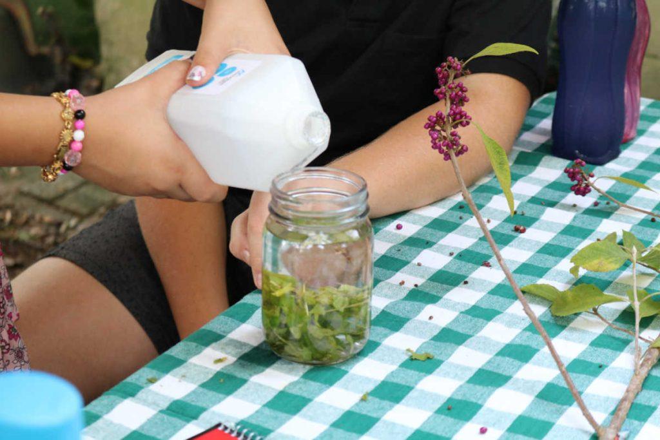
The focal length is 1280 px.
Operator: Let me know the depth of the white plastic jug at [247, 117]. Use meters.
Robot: 1.023 meters.
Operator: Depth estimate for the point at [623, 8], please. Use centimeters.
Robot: 130.2 centimeters.
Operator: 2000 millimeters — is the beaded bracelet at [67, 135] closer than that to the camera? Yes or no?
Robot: Yes.
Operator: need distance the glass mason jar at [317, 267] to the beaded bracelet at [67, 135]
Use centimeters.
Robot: 25.6 centimeters.
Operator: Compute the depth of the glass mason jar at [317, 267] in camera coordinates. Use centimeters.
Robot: 100.1 centimeters.
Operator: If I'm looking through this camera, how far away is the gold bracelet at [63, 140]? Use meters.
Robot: 1.092 meters.
